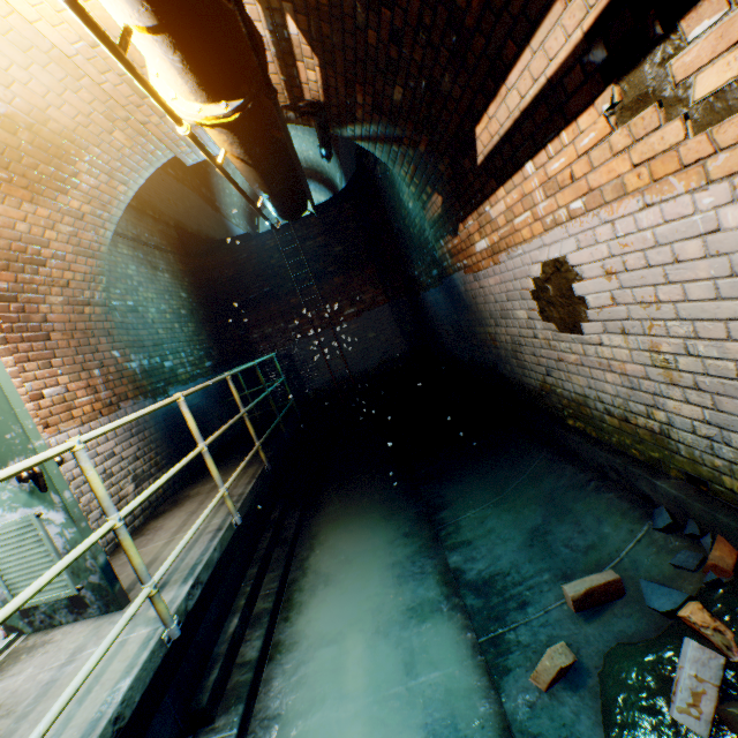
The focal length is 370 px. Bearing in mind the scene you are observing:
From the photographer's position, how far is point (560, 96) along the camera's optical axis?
187 cm

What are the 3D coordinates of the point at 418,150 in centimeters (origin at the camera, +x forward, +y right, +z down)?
(369, 49, -218)

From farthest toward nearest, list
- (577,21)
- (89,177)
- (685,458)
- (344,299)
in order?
(344,299) > (89,177) > (685,458) > (577,21)

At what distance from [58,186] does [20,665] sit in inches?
153

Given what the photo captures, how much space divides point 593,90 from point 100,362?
5.22m

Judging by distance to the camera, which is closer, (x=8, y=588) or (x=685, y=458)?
(x=685, y=458)

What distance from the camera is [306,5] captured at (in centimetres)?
262

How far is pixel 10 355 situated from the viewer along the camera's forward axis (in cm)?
323

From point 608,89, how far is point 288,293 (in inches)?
320

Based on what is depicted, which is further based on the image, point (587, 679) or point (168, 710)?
point (168, 710)

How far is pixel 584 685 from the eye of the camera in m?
1.88

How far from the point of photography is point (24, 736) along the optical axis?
1.80 metres

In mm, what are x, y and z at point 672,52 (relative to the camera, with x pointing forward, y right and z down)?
(1317, 1085, -1130)

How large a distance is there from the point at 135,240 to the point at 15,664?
609cm

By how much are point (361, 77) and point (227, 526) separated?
4105 mm

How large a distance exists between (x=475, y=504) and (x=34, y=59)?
505cm

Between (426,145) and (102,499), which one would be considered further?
(426,145)

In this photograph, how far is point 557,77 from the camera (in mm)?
1835

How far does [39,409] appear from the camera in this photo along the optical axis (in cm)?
348

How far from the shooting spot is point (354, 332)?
30.5 feet

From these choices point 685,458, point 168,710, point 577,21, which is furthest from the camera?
point 168,710

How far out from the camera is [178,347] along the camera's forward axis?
6.55 metres

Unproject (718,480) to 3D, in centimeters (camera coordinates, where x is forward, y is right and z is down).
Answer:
(192, 182, 58)
